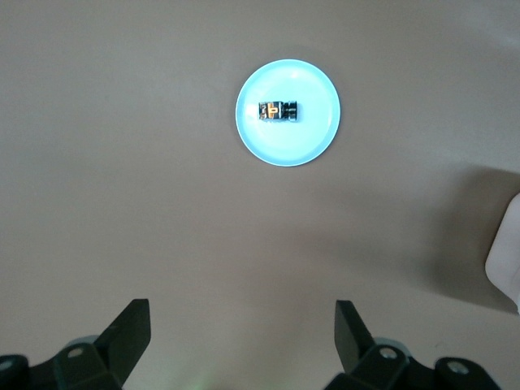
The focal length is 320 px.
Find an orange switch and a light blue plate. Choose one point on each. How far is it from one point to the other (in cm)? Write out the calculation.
Orange switch: at (275, 110), depth: about 54.4 cm
Light blue plate: at (313, 138), depth: about 57.6 cm
Gap in the image plane: about 8.2 cm
Depth gap = 57.6 - 54.4 = 3.2 cm
Total distance = sqrt(gap in the image plane^2 + depth gap^2) = sqrt(8.2^2 + 3.2^2) = 8.8 cm
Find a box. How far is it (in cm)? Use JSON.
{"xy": [508, 260], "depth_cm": 52.0}
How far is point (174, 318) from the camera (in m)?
0.673
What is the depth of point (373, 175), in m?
0.584
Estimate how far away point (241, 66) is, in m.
0.571
